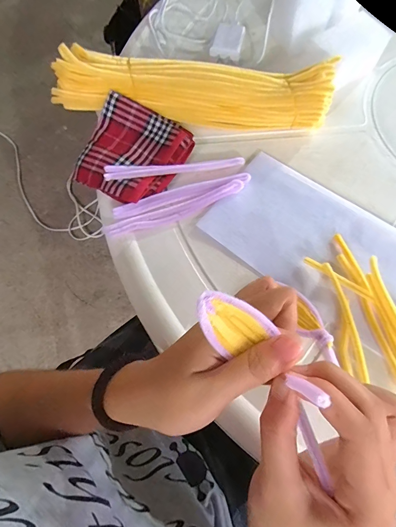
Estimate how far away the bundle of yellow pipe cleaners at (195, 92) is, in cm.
35.5
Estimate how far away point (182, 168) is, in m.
0.328
